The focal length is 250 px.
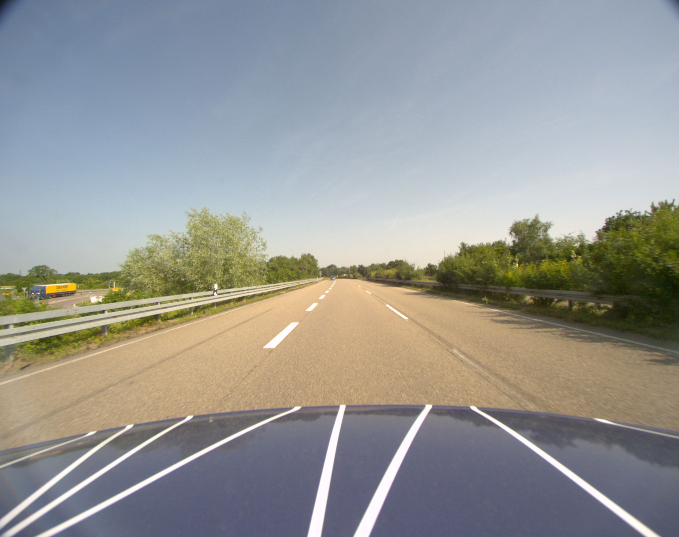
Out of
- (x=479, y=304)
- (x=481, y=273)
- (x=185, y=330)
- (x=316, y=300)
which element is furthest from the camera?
(x=316, y=300)

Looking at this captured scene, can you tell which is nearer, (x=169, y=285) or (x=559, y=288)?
(x=559, y=288)

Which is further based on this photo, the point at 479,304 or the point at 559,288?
the point at 479,304

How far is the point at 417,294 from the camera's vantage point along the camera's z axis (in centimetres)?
1871

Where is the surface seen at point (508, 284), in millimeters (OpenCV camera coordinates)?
(7583, 710, 11285)

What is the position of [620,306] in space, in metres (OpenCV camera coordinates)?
(7.55, 1.02, 6.69)

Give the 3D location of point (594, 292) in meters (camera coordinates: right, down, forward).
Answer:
(7.70, 0.73, 7.54)

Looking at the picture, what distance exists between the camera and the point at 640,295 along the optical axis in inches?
229

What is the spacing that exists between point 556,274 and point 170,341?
506 inches

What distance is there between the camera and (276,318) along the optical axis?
34.1ft

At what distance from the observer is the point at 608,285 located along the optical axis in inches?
272

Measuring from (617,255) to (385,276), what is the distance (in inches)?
1345

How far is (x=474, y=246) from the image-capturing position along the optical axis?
51737mm

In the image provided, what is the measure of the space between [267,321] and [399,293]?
13.2 meters

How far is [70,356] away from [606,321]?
46.6 feet

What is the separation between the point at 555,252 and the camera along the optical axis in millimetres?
39325

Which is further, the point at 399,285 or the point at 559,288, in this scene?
the point at 399,285

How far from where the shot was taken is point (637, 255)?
5905mm

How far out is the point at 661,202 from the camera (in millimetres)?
35066

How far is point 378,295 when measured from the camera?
19054mm

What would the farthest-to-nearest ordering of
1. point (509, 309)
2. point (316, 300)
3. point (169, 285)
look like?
point (169, 285) > point (316, 300) > point (509, 309)

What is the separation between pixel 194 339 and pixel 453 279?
48.0 ft

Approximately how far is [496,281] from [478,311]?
8.60 ft
